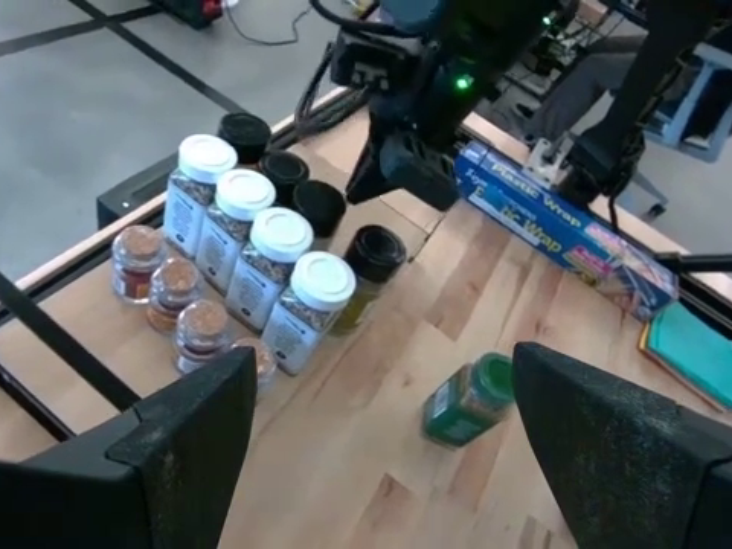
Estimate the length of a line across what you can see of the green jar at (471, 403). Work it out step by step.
Real size ≈ 5.2 cm
Edge pixels: (454, 376), (488, 428)
Size in pixels = √((488 - 454)² + (428 - 376)²) = 62 px
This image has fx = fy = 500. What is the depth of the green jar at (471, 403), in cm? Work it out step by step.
Depth = focal length · real size / size in pixels = 500 · 5.2 / 62 = 41.9 cm
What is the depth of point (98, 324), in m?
0.390
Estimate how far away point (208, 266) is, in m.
0.425
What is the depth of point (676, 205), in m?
2.783
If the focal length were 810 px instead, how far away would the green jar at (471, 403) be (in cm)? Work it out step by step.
Depth = focal length · real size / size in pixels = 810 · 5.2 / 62 = 67.9 cm
